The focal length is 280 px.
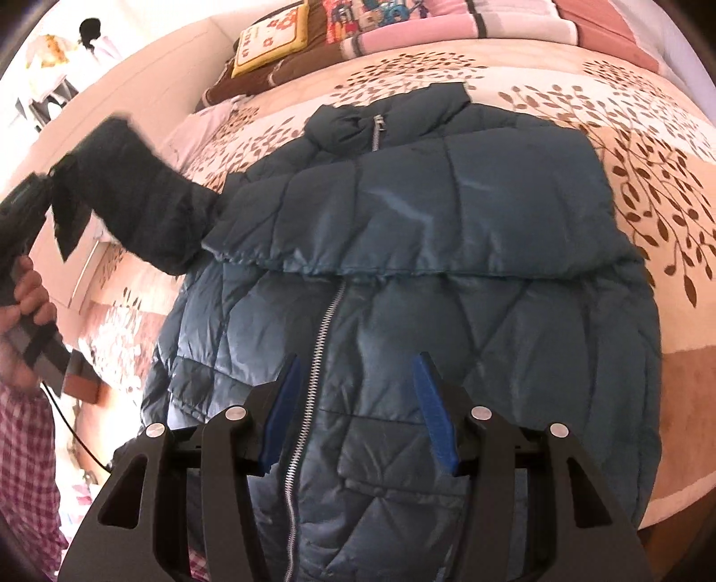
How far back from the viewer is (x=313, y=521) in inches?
5.93

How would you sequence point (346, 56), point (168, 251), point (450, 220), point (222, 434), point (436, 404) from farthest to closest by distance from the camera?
point (346, 56) > point (168, 251) > point (450, 220) > point (436, 404) > point (222, 434)

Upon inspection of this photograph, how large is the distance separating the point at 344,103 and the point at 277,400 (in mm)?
582

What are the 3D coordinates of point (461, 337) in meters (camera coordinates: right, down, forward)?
(0.070, 0.029, 0.171)

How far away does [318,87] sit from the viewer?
0.594 meters

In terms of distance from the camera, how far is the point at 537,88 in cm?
30.2

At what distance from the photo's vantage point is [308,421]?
18.4 centimetres

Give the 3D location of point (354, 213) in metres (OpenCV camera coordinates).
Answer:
(-0.001, -0.078, 0.262)

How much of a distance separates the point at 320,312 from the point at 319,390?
0.209 feet

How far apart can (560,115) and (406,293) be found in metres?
0.380

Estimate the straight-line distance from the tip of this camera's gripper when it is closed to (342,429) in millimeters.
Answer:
70

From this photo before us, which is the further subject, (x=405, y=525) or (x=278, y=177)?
(x=278, y=177)

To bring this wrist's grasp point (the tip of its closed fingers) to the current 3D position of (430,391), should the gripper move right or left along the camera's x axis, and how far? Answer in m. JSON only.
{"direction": "right", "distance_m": 0.026}

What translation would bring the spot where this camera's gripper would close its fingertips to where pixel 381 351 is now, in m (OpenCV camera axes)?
(0.017, 0.003, 0.057)

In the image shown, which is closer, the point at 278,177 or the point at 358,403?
the point at 358,403

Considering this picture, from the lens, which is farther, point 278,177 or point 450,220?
point 278,177

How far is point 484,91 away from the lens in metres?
0.341

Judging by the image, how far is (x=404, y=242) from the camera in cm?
22.4

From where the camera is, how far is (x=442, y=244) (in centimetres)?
21.0

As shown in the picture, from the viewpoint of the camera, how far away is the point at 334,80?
587 millimetres

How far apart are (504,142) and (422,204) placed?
4.65 inches

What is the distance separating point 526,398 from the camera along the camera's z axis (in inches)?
5.56

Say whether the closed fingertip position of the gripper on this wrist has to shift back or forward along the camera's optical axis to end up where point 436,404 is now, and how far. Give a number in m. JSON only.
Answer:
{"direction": "back", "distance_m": 0.045}

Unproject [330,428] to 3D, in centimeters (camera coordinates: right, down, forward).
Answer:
(-1.7, 9.3, 17.4)

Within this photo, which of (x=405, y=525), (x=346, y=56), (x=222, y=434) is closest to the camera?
(x=222, y=434)

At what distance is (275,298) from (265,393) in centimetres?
16.1

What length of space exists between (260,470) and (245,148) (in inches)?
25.89
